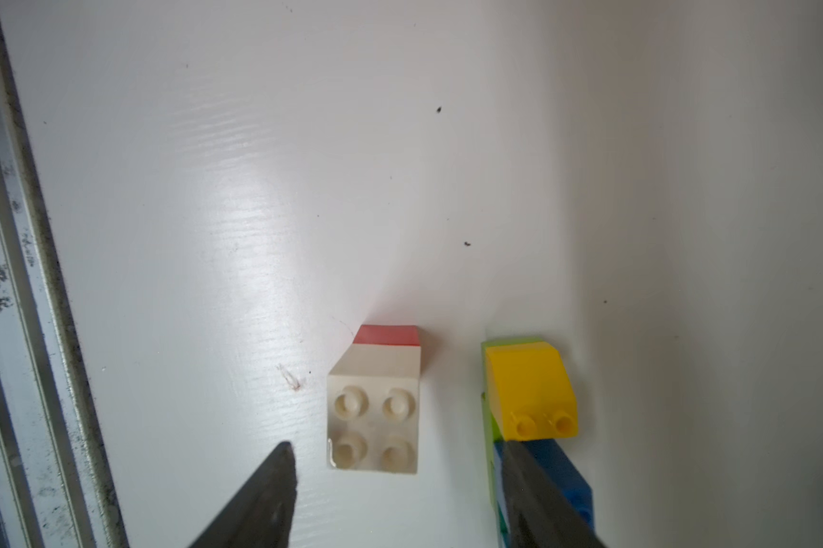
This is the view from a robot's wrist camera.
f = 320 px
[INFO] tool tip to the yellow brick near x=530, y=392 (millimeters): 72
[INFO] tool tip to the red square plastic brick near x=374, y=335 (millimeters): 73
